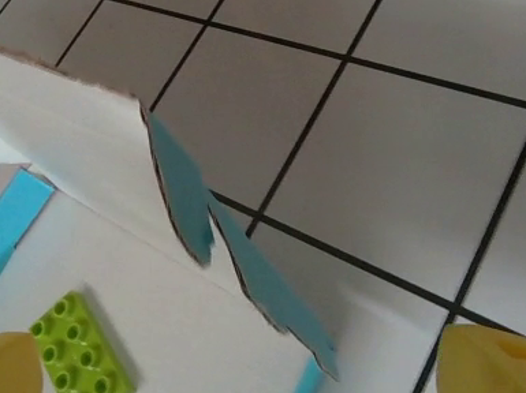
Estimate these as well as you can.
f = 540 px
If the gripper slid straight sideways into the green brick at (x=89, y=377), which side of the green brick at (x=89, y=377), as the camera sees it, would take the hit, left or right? right
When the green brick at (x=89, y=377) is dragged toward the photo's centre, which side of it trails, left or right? left
